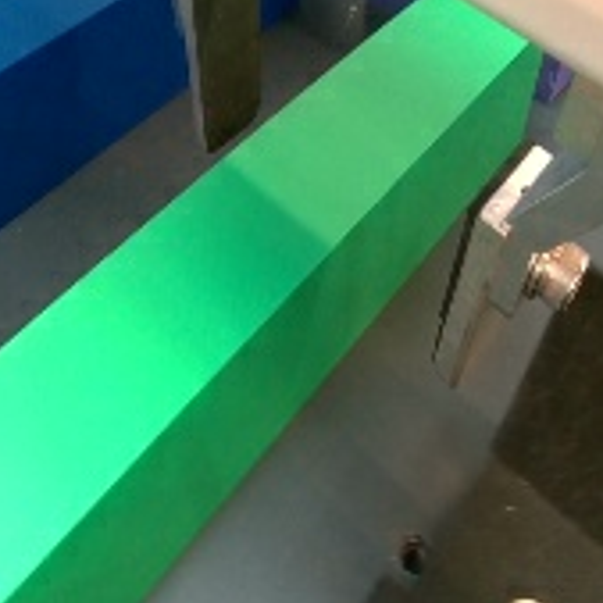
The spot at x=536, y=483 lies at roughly 5.1 inches from the camera.
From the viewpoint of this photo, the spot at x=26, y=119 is 7.1 inches away.
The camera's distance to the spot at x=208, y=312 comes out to 4.6 inches.
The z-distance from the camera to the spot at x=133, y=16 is 7.7 inches.
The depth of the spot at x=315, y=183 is 5.5 inches.
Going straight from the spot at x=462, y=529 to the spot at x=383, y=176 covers 2.6 inches.
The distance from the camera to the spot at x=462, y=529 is 4.9 inches.
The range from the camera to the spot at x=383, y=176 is 5.5 inches.
